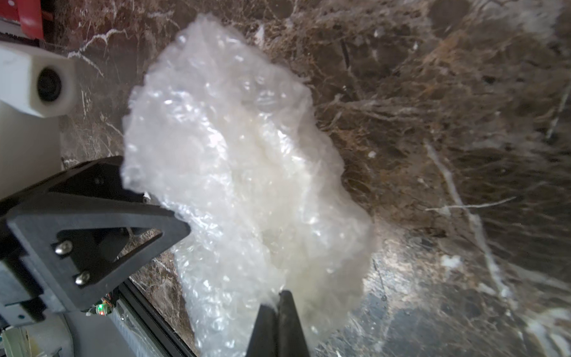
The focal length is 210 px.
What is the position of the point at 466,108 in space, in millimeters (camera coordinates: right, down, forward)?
(89, -32, 109)

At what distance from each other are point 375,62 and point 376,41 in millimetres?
10

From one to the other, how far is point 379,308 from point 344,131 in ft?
0.363

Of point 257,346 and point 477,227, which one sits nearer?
point 257,346

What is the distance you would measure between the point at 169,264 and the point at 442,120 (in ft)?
1.017

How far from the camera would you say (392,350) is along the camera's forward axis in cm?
14.1

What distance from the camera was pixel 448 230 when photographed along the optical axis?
0.389 ft

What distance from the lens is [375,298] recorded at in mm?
143

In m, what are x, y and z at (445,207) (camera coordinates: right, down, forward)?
(0.085, 0.015, 0.118)

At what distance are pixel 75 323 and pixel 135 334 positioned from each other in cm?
40.5

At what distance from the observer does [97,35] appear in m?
0.294

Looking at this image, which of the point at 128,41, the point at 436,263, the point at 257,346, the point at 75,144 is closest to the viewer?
the point at 257,346

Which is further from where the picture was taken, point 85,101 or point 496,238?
point 85,101

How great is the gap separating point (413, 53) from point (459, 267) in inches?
4.31

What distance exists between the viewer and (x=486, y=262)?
0.369 feet

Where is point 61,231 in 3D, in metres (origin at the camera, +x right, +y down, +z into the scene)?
(-0.121, 0.027, 0.110)

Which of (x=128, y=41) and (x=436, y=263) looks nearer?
(x=436, y=263)

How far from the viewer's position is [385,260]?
13.6 cm

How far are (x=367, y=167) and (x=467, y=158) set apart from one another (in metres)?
0.047

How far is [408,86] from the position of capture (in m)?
0.120

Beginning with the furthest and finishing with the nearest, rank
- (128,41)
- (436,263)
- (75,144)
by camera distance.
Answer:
(75,144)
(128,41)
(436,263)

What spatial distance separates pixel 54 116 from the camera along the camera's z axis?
0.127 m

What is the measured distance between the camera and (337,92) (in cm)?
13.9
